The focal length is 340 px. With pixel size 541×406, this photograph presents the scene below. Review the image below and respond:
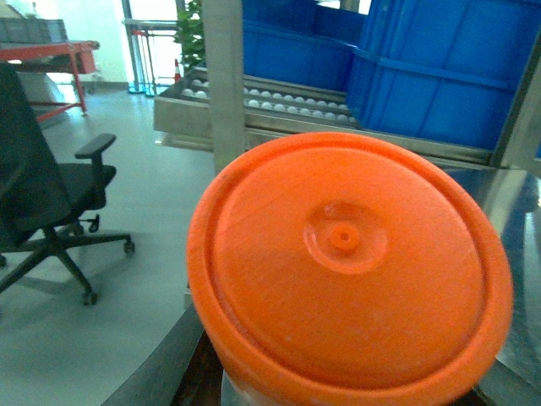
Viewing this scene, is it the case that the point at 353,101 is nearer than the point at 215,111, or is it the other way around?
the point at 215,111

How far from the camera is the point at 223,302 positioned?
62 mm

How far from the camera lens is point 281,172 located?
2.54 inches

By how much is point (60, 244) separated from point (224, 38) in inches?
53.53

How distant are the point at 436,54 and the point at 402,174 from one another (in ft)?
2.62

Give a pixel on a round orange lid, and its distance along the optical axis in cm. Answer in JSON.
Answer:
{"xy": [347, 271], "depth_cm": 6.2}

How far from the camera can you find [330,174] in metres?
0.06

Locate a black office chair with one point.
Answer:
(42,195)

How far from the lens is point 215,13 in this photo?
1.878ft

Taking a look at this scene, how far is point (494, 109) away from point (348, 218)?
88.6cm

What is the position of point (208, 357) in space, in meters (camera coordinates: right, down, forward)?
(-0.015, 0.033, 0.075)

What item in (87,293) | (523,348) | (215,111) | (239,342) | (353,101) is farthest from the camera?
(87,293)

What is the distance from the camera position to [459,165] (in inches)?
30.01

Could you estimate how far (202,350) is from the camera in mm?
72

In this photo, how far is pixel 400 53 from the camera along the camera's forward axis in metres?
0.72

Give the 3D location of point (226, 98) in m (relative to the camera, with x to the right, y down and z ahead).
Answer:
(-0.097, -0.215, 0.654)

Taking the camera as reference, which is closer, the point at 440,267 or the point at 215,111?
the point at 440,267

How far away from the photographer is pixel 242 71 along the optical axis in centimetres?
63.6
